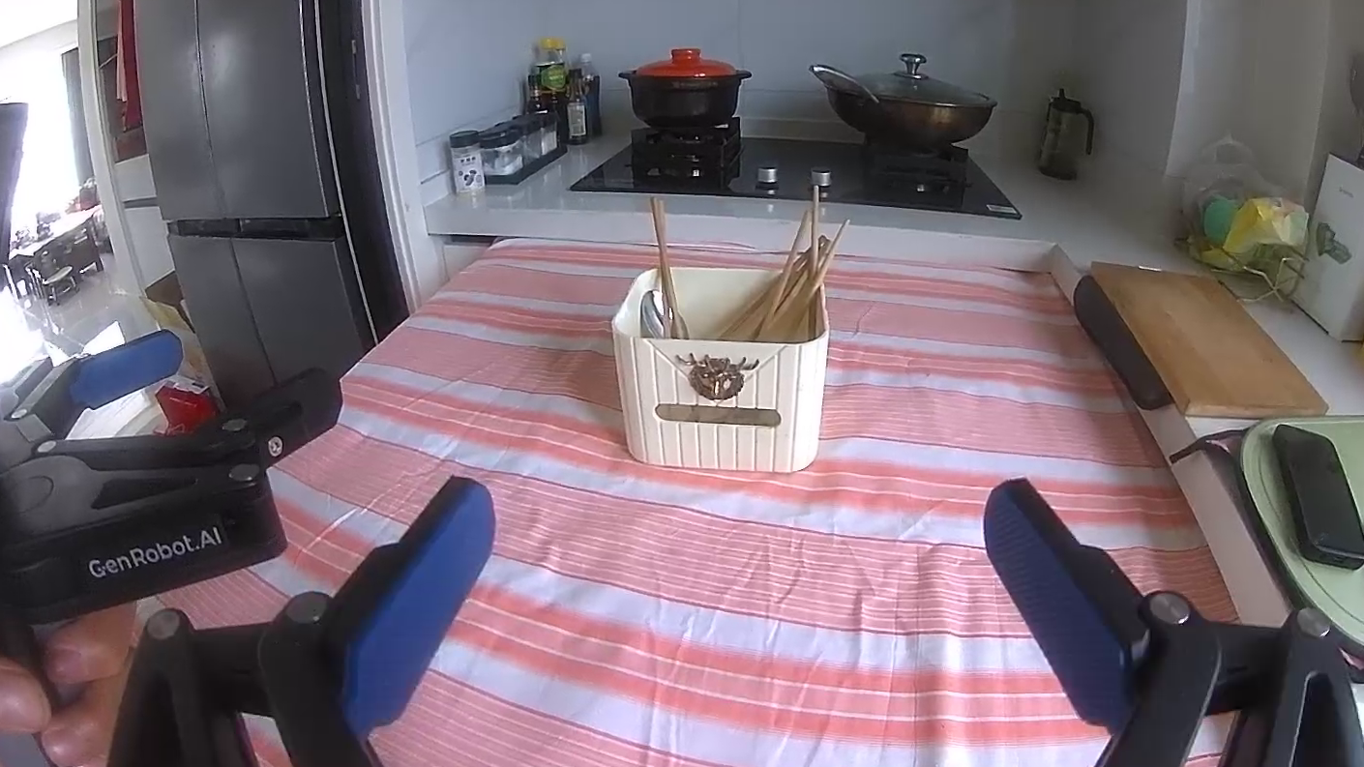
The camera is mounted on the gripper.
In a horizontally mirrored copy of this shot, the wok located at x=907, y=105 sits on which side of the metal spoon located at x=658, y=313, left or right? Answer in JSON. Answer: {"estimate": "left"}
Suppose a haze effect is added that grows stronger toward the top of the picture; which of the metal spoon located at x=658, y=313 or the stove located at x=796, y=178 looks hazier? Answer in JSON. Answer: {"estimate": "the stove"}
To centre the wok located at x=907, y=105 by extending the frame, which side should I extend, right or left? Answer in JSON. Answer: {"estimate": "right"}
